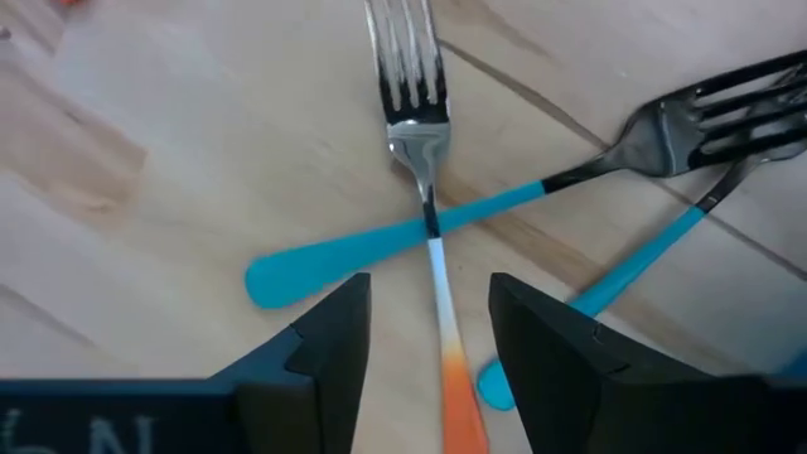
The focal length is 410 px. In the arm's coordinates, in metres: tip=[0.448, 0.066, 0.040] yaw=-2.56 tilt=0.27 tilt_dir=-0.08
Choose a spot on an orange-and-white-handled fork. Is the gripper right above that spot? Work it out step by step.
Orange-and-white-handled fork: at (445, 309)
Spot straight below the gripper: (454, 257)
Gap right in the picture ≈ -0.002 m
Gap up in the picture ≈ -0.020 m
Picture right, in the arm's axes = (cos(yaw), sin(yaw)) = (cos(-2.56), sin(-2.56)) = (-0.836, -0.549)
Picture up, in the arm's axes = (-sin(yaw), cos(yaw)) = (0.549, -0.836)
Move = gap right × picture right + gap up × picture up = -0.002 × (-0.836, -0.549) + (-0.020) × (0.549, -0.836) = (-0.009, 0.018) m
New position = tip + move = (0.448, 0.066) + (-0.009, 0.018) = (0.439, 0.084) m
Length of the move = √((-0.009)² + 0.018²) = 0.02012 m
Lined up (within 0.02 m)? 0.02012 ≥ 0.02, so no
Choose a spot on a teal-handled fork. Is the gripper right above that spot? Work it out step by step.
Teal-handled fork: at (366, 252)
Spot straight below the gripper: (454, 257)
Gap right in the picture ≈ -0.032 m
Gap up in the picture ≈ 0.001 m
Picture right, in the arm's axes = (cos(yaw), sin(yaw)) = (cos(-2.56), sin(-2.56)) = (-0.836, -0.549)
Picture up, in the arm's axes = (-sin(yaw), cos(yaw)) = (0.549, -0.836)
Move = gap right × picture right + gap up × picture up = -0.032 × (-0.836, -0.549) + 0.001 × (0.549, -0.836) = (0.027, 0.017) m
New position = tip + move = (0.448, 0.066) + (0.027, 0.017) = (0.475, 0.083) m
Length of the move = √(0.027² + 0.017²) = 0.032 m
Lined up (within 0.02 m)? 0.032 ≥ 0.02, so no
